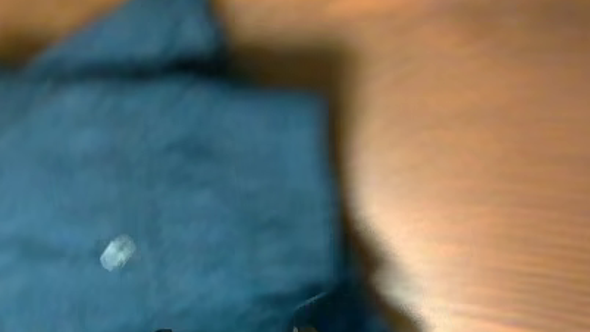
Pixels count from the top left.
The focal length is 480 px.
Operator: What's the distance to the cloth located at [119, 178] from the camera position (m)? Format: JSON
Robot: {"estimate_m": 0.247}
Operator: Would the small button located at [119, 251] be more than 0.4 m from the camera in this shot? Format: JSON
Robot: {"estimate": false}
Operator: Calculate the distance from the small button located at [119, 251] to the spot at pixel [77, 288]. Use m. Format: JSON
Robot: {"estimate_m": 0.042}
